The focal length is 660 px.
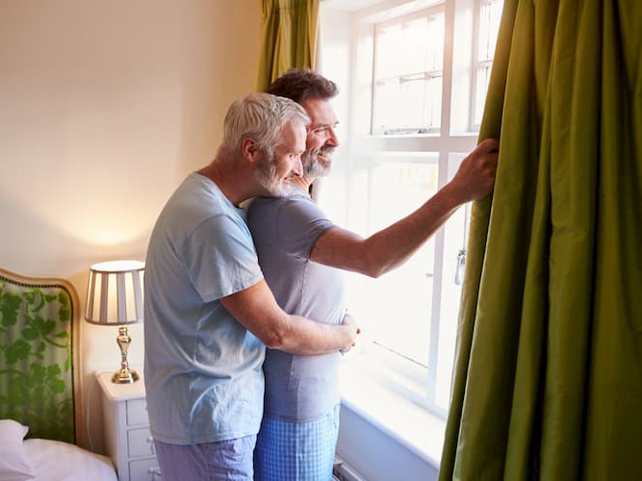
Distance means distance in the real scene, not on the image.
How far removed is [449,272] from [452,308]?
12 centimetres

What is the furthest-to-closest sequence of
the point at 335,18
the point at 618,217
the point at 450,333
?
the point at 335,18, the point at 450,333, the point at 618,217

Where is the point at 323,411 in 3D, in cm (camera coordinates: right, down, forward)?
(1, 43, 165)

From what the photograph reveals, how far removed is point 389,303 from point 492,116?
1.35m

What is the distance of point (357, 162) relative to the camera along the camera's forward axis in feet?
8.90

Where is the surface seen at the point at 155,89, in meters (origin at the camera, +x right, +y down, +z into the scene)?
(-0.72, -0.65, 2.86)

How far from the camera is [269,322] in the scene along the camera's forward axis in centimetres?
144

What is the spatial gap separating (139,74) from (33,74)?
1.39ft

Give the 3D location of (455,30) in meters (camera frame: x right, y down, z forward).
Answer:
(0.42, -0.66, 2.07)

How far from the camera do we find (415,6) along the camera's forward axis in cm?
234

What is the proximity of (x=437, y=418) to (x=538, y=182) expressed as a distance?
45.8 inches

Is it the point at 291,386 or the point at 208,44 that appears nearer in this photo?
the point at 291,386

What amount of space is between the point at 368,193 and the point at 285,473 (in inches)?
54.1

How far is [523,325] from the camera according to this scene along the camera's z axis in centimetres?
124

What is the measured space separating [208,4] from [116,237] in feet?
3.63

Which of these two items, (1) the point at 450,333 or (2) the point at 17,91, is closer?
(1) the point at 450,333

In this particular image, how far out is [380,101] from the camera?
265 cm

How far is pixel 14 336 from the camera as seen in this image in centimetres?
262

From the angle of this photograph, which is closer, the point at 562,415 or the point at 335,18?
the point at 562,415

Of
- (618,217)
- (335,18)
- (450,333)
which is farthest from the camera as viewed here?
(335,18)

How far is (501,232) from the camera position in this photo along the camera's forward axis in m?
1.28

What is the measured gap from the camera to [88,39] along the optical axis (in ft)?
8.90

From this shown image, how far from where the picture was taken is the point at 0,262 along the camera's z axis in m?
2.65
